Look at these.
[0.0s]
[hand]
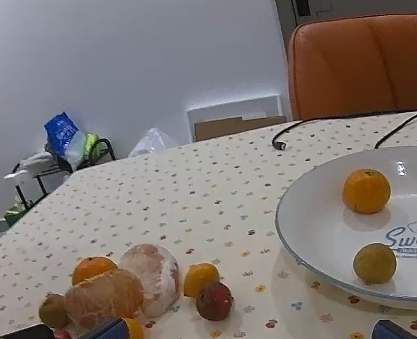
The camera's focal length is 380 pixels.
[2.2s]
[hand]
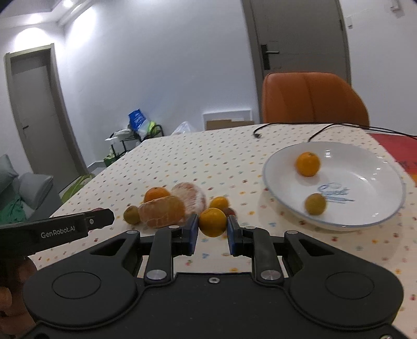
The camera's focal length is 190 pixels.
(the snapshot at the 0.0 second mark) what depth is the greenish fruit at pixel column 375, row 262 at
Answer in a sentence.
The greenish fruit at pixel column 375, row 262 is at a depth of 0.21 m.
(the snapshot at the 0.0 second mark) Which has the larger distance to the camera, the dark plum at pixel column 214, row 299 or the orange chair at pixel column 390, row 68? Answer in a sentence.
Between the dark plum at pixel column 214, row 299 and the orange chair at pixel column 390, row 68, the more distant from the lens is the orange chair.
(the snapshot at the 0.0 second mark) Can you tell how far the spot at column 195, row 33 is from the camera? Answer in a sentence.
The spot at column 195, row 33 has a depth from the camera of 1.73 m.
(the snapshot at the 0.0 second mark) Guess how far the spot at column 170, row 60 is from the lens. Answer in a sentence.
Looking through the camera, the spot at column 170, row 60 is about 1.81 m away.
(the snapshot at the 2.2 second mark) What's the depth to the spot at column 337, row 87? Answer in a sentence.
Relative to the camera, the spot at column 337, row 87 sits at a depth of 0.60 m.
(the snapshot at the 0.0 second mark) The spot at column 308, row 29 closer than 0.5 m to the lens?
No.
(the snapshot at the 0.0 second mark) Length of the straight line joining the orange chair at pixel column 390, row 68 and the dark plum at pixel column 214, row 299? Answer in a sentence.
In the real scene, the orange chair at pixel column 390, row 68 and the dark plum at pixel column 214, row 299 are separated by 0.65 m, point to point.
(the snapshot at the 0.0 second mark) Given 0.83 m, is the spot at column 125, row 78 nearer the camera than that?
No.
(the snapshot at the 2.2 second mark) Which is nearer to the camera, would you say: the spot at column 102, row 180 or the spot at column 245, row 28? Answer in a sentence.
Of the spot at column 102, row 180 and the spot at column 245, row 28, the lower depth value goes to the spot at column 102, row 180.
